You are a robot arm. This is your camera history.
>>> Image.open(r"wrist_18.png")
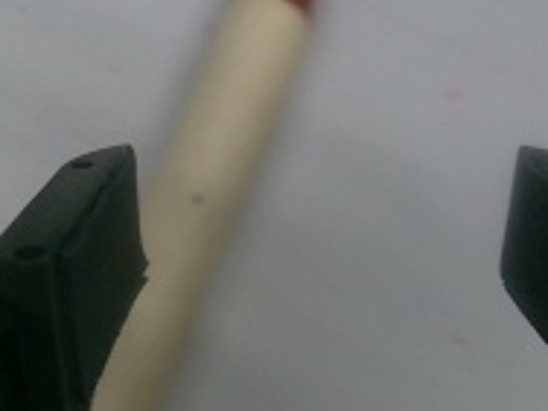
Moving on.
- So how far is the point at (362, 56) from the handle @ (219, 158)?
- 58 millimetres
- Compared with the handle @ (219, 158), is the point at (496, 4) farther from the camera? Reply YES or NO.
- YES
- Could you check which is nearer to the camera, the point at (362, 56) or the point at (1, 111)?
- the point at (1, 111)
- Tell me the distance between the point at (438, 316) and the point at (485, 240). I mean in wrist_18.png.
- 28 millimetres
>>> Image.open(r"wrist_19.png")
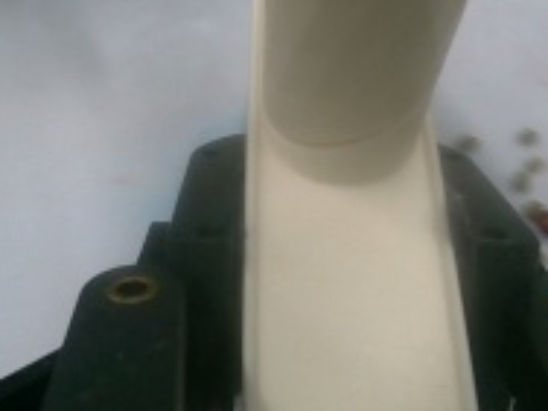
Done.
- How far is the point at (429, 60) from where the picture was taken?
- 81 millimetres
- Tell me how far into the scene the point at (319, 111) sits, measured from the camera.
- 88 millimetres
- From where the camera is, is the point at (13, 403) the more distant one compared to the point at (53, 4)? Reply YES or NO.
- NO
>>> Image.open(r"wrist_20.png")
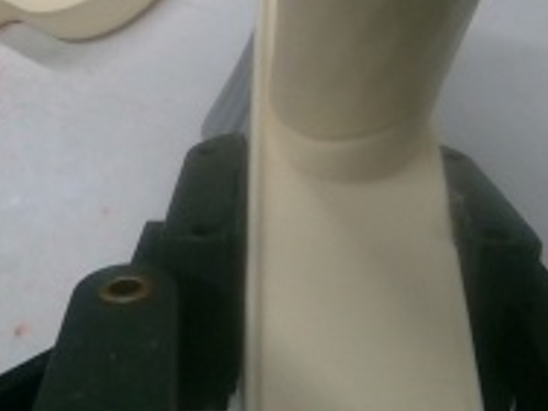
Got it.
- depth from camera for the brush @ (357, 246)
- 85 millimetres
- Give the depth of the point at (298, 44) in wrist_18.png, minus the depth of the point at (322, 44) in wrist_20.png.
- 107 millimetres
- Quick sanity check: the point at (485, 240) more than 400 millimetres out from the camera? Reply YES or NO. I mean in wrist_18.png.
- NO
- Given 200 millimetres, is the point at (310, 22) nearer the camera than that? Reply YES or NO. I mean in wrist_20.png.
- YES
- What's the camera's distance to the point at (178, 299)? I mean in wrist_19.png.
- 71 millimetres
